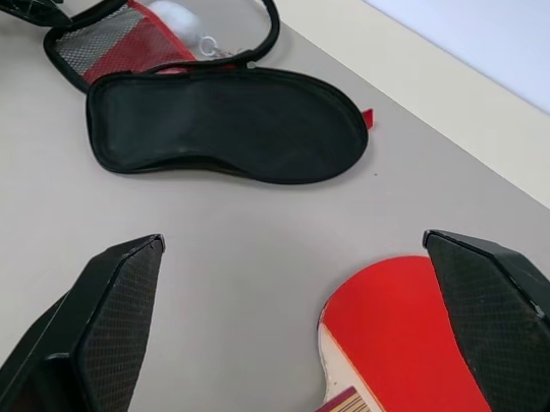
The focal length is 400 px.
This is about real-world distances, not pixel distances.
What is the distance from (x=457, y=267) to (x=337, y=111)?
31.2 centimetres

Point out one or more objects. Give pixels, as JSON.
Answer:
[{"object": "paddle", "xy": [409, 353]}]

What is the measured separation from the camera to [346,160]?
1.179 ft

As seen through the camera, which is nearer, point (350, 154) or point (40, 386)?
point (40, 386)

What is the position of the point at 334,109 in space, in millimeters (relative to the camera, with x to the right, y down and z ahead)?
(56, -92, 387)

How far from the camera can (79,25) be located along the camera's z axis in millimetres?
377

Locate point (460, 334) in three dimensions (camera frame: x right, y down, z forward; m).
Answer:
(0.041, 0.029, 0.091)

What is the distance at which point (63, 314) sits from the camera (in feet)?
0.209

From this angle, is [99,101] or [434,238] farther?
[99,101]

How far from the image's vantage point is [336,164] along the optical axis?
1.165 feet

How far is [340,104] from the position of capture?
0.390m

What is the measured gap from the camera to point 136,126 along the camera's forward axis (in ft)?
1.077

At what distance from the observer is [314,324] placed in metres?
0.272

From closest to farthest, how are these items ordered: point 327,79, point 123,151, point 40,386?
1. point 40,386
2. point 123,151
3. point 327,79

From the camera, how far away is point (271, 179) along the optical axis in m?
0.331

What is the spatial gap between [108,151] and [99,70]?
0.096m

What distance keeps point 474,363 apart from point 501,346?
0.039ft

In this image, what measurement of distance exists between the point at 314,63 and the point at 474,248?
1.329ft
